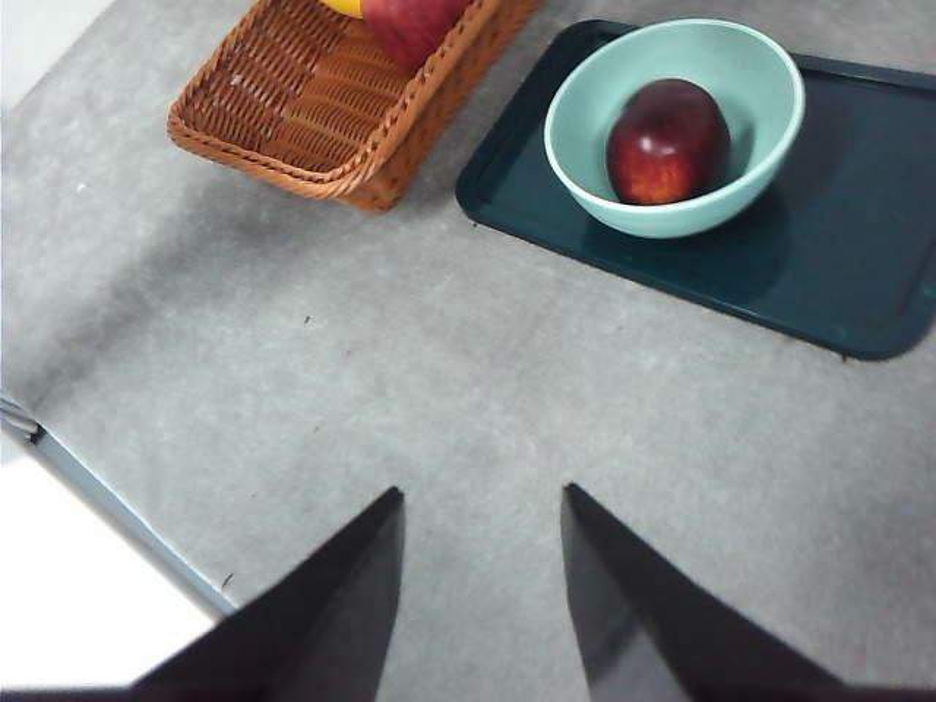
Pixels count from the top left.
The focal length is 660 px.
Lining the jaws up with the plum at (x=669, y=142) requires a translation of 0.09 m right and 0.05 m up.
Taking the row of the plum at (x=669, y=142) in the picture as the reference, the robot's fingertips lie below it.
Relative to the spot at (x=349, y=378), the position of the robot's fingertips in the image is lower.
